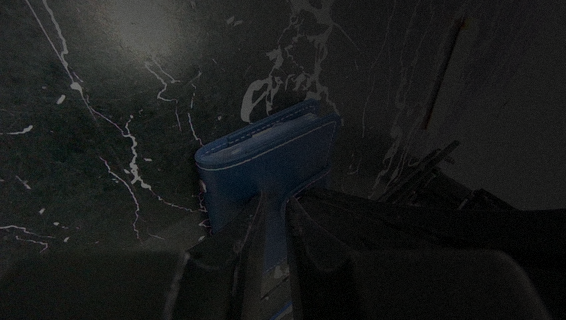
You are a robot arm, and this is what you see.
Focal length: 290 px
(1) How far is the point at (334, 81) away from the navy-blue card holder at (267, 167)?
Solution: Roughly 2.6 in
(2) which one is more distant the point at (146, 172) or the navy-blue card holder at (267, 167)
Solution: The navy-blue card holder at (267, 167)
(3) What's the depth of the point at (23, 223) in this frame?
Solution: Roughly 3.6 in
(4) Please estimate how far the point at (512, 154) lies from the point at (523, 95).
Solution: Roughly 4.8 in
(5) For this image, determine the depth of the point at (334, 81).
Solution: Roughly 6.4 in
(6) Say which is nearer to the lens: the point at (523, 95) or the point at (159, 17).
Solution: The point at (159, 17)
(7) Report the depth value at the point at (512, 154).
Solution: Roughly 23.6 in
